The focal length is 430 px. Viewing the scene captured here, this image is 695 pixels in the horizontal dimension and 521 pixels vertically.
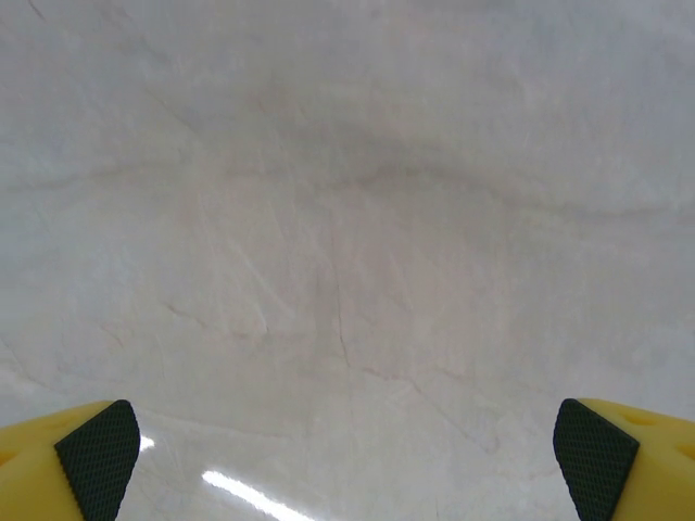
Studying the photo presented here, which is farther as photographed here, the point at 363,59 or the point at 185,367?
the point at 363,59

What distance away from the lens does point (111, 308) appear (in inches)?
8.94

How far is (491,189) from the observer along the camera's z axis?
9.74 inches

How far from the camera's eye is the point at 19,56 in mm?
235

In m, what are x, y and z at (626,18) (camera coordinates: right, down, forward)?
(0.177, -0.151, 0.262)

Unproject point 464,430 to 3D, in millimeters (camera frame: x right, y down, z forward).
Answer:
(68, 93, 234)

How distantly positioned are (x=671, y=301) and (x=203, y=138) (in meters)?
0.287

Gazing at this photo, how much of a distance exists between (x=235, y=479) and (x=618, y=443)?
0.660 feet

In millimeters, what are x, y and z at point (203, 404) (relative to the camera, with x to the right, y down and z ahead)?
(-73, 76, 226)

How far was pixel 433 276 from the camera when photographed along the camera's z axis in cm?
24.1

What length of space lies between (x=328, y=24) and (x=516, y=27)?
0.114 meters

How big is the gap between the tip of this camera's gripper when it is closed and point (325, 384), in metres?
0.142

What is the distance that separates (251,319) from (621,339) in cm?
21.2

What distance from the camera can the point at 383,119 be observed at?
246 millimetres

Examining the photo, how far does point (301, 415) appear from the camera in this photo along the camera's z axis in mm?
229

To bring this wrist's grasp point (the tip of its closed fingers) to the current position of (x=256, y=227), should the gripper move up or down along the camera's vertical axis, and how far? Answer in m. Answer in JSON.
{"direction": "up", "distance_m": 0.054}

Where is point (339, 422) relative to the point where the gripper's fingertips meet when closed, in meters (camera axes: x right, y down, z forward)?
(-0.002, 0.052, 0.137)

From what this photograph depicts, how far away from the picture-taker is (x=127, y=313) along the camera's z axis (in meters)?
0.227

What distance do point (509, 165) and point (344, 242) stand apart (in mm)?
108

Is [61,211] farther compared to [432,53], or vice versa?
[432,53]

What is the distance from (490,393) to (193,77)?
0.244 meters

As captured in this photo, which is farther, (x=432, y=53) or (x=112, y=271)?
(x=432, y=53)

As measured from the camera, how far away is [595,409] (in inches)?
3.21

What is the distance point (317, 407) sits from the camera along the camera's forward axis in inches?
9.05

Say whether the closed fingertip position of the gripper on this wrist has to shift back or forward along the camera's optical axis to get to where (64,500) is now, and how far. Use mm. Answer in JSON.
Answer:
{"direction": "back", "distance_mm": 22}
